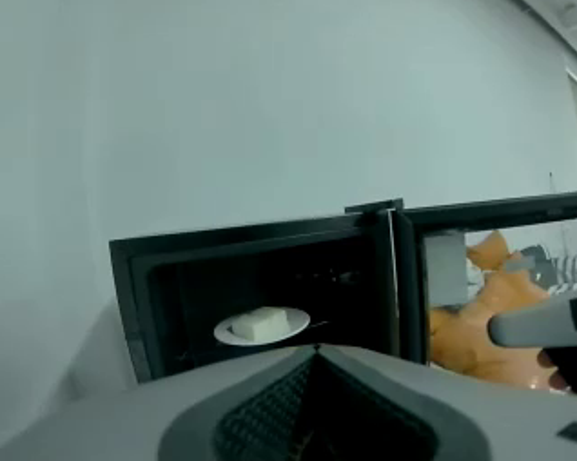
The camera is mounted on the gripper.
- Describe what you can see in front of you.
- A dark microwave-like box stands open against a pale wall, with a pale block on a white plate inside it, and a person's arm is partly visible on the right.
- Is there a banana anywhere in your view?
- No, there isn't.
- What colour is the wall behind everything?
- The wall is a pale, slightly bluish grey.
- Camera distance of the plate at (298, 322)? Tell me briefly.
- Roughly 43.4 centimeters from the viewpoint.
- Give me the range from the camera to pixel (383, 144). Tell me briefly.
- It's roughly 101.1 centimeters from the lens.
